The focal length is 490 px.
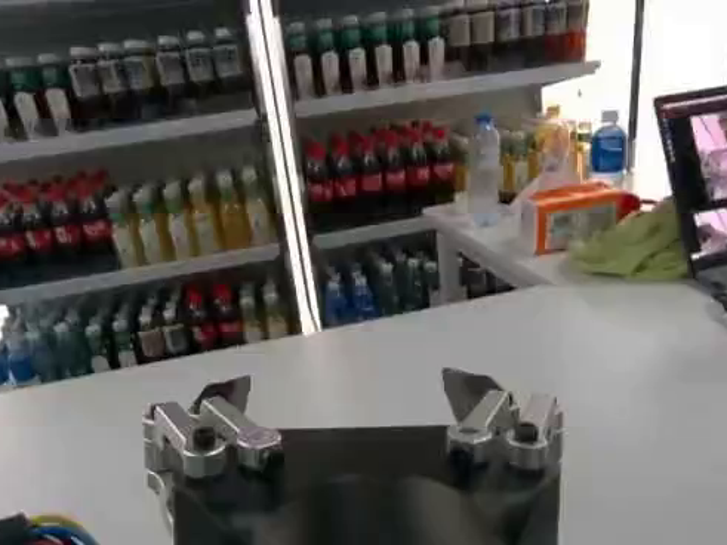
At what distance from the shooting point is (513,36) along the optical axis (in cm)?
136.3

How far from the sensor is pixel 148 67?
1206 mm

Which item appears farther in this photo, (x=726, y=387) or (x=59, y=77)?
(x=59, y=77)

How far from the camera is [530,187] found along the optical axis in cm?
88.7

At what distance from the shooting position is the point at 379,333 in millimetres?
616

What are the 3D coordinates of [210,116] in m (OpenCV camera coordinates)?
(-0.389, -0.396, 1.230)

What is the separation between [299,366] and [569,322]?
325mm

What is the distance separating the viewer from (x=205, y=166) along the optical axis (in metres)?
1.583

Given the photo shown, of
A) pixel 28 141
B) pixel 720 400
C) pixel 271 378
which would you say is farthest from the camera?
pixel 28 141

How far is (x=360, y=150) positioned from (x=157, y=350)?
0.796 metres

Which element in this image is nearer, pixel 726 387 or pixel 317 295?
pixel 726 387

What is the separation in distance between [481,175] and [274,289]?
70.0 centimetres

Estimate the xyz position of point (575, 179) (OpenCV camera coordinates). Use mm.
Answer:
(373, -163, 888)

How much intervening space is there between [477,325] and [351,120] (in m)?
1.139

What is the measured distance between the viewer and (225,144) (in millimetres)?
1584

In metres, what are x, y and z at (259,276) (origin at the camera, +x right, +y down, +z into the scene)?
(-0.329, 0.012, 1.533)

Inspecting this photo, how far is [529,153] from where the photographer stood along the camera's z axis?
4.717ft

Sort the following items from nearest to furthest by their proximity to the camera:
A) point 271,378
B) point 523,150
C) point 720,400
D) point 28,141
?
1. point 720,400
2. point 271,378
3. point 28,141
4. point 523,150

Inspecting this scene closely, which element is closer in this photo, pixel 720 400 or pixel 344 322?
pixel 720 400

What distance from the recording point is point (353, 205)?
1.384 meters

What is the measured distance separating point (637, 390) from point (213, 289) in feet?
3.821

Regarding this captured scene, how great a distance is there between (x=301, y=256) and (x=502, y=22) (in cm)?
83.7

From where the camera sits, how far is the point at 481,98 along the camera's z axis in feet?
5.606
